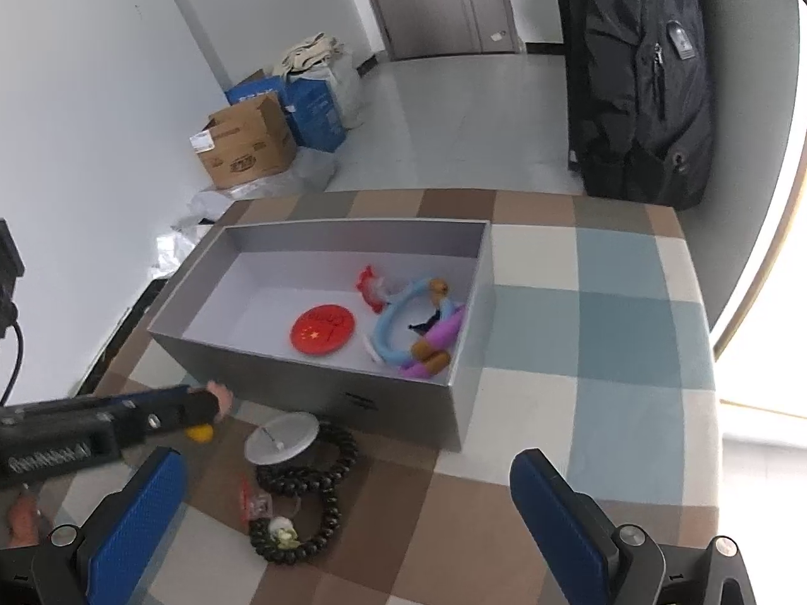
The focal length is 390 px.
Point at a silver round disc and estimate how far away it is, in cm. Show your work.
Location: (282, 436)
Endpoints: (245, 457), (317, 421)
Size in the image = √((317 - 245)² + (457 - 421)²) = 80 px
Actual size ≈ 4.2 cm
Depth = focal length · actual size / size in the image = 390 · 4.2 / 80 = 20.5 cm
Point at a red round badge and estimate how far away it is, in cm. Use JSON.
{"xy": [322, 329], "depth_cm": 24.7}
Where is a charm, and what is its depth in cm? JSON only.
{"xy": [220, 398], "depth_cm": 19.1}
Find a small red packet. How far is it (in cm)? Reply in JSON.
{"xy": [256, 504], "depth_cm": 17.1}
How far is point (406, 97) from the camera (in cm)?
155.2
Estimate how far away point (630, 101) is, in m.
0.269
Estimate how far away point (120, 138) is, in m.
0.870
